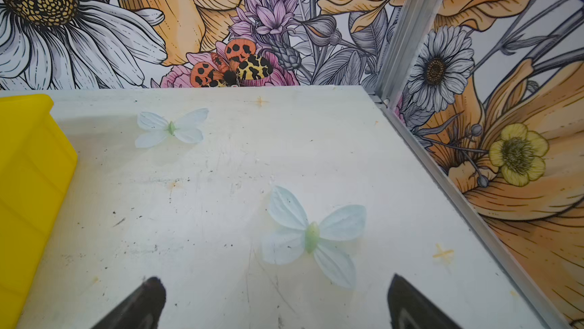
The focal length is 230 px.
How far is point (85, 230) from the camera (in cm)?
21.5
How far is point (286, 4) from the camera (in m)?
0.361
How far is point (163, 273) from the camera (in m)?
0.192
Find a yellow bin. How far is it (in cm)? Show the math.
Pixel: (16, 153)
Opposite edges: (16, 96), (16, 322)
Apparent span = 322 - 96 = 226 px
Physical span ≈ 18.6 cm
Depth = focal length · physical span / apparent span = 230 · 18.6 / 226 = 18.9 cm
